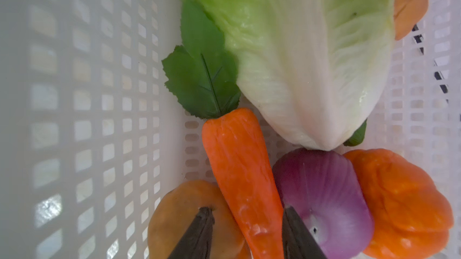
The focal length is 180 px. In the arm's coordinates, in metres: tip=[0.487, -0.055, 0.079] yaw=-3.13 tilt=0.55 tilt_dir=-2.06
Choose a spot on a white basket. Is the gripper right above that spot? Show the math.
White basket: at (95, 117)
Spot straight below the gripper: (242, 218)
Error right in the image ≈ -0.062 m
Error up in the image ≈ 0.049 m
Image right, in the arm's axes = (cos(yaw), sin(yaw)) = (cos(-3.13), sin(-3.13)) = (-1.000, -0.012)
Image up, in the arm's axes = (-sin(yaw), cos(yaw)) = (0.012, -1.000)
Move = error right · image right + error up · image up = -0.062 · (-1.000, -0.012) + 0.049 · (0.012, -1.000) = (0.063, -0.048) m
New position = tip + move = (0.487, -0.055) + (0.063, -0.048) = (0.550, -0.103) m
Length of the move = √(0.063² + (-0.048)²) = 0.079 m
Lined up (within 0.02 m)? 0.079 ≥ 0.02, so no
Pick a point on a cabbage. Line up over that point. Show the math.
Cabbage: at (305, 59)
Spot straight below the gripper: (242, 218)
Error right in the image ≈ 0.023 m
Error up in the image ≈ 0.074 m
Image right, in the arm's axes = (cos(yaw), sin(yaw)) = (cos(-3.13), sin(-3.13)) = (-1.000, -0.012)
Image up, in the arm's axes = (-sin(yaw), cos(yaw)) = (0.012, -1.000)
Move = error right · image right + error up · image up = 0.023 · (-1.000, -0.012) + 0.074 · (0.012, -1.000) = (-0.022, -0.074) m
New position = tip + move = (0.487, -0.055) + (-0.022, -0.074) = (0.465, -0.129) m
Length of the move = √((-0.022)² + (-0.074)²) = 0.077 m
Lined up before the move (within 0.02 m)? 0.077 ≥ 0.02, so no
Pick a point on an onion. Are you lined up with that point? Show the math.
Onion: at (325, 207)
Spot straight below the gripper: (242, 218)
Error right in the image ≈ 0.050 m
Error up in the image ≈ -0.001 m
Image right, in the arm's axes = (cos(yaw), sin(yaw)) = (cos(-3.13), sin(-3.13)) = (-1.000, -0.012)
Image up, in the arm's axes = (-sin(yaw), cos(yaw)) = (0.012, -1.000)
Move = error right · image right + error up · image up = 0.050 · (-1.000, -0.012) + (-0.001) · (0.012, -1.000) = (-0.050, 0.000) m
New position = tip + move = (0.487, -0.055) + (-0.050, 0.000) = (0.437, -0.055) m
Length of the move = √((-0.050)² + 0.000²) = 0.050 m
Lined up (within 0.02 m)? 0.050 ≥ 0.02, so no
